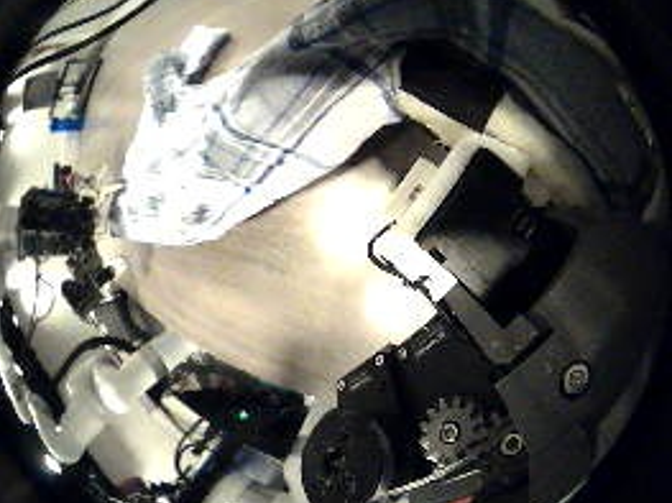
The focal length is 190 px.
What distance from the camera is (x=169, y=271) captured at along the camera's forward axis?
25.9cm

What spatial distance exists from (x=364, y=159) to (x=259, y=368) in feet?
1.076

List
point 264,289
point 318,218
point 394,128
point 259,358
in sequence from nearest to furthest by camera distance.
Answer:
point 394,128 < point 318,218 < point 264,289 < point 259,358

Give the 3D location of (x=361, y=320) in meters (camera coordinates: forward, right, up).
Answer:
(0.198, 0.028, -0.073)

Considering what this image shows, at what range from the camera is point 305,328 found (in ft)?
0.717

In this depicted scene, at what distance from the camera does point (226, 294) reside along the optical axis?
23.5 centimetres

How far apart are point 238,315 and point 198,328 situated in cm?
13.0

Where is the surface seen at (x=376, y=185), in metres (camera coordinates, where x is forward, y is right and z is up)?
(0.157, 0.035, 0.056)

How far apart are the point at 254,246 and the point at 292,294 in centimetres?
6.9

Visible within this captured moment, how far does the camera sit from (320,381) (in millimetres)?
243

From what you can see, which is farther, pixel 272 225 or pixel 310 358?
pixel 310 358

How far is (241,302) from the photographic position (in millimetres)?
232

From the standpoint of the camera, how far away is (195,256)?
0.231 meters

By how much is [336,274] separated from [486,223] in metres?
0.147

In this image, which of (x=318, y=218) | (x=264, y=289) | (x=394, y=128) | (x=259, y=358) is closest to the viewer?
(x=394, y=128)

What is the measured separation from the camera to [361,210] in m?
0.166

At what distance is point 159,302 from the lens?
0.993 ft

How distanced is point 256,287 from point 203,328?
0.174 meters

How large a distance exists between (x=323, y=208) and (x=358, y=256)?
56 mm

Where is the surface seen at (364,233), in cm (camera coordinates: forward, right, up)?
(17.2, 2.5, 1.6)

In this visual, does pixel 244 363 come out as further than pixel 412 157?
Yes

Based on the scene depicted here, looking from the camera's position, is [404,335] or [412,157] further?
[404,335]

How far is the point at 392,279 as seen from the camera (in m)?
0.178
